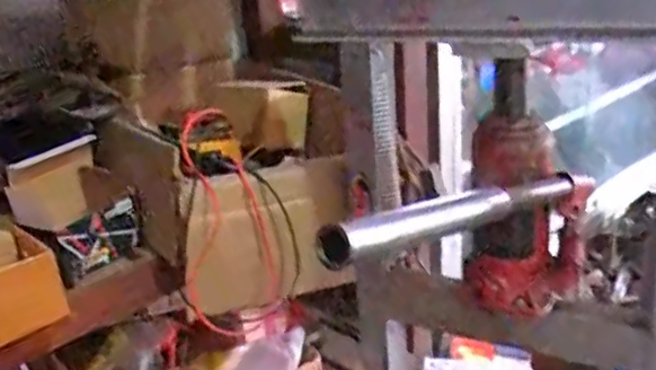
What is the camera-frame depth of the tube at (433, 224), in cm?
47.5
